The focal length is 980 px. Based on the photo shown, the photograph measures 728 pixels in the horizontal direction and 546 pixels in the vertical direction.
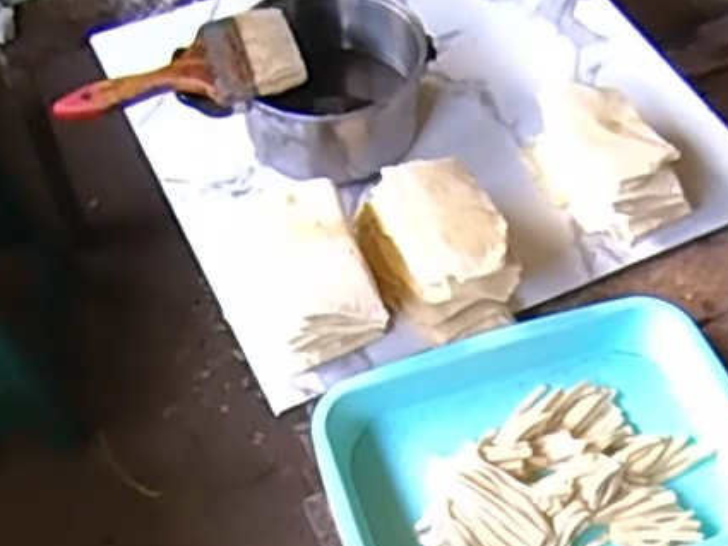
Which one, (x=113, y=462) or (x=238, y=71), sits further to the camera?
(x=113, y=462)

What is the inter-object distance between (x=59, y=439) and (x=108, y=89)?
3.253 ft

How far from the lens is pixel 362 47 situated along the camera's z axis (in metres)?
0.943

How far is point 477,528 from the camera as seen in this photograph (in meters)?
0.686

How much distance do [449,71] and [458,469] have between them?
1.485ft

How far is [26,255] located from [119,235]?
0.716ft

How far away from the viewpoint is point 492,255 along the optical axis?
0.741m

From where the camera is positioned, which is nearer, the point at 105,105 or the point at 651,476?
the point at 651,476

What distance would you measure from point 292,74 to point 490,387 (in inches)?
12.20

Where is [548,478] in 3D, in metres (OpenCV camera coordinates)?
(0.139, 0.154, 0.717)

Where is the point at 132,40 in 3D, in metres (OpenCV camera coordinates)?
(-0.240, -0.238, 1.099)

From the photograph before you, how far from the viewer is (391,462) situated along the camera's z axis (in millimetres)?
750

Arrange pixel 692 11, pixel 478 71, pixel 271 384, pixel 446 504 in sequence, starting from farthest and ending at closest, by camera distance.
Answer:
1. pixel 692 11
2. pixel 478 71
3. pixel 271 384
4. pixel 446 504

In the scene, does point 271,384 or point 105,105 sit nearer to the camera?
point 271,384

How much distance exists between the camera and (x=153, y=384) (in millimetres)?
1773

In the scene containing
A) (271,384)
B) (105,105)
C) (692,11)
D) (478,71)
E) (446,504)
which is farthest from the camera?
(692,11)

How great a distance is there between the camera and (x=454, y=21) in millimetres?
1051

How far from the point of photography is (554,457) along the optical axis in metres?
0.728

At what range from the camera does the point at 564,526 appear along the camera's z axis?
2.257 feet

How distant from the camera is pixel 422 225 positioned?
2.562ft

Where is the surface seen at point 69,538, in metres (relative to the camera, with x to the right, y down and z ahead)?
(-0.488, 0.442, 1.619)

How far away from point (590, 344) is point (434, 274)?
14.3 cm

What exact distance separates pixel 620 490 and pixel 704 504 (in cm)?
7.3
